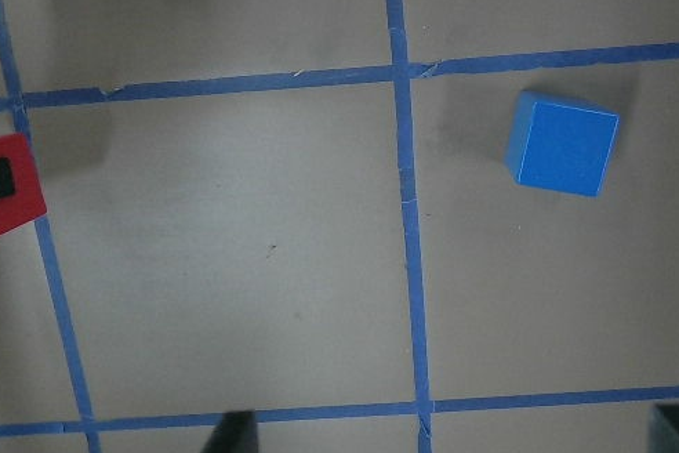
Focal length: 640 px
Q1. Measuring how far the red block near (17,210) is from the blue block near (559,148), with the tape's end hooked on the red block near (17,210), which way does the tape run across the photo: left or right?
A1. right

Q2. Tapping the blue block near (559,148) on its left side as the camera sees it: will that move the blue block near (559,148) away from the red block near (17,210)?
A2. yes

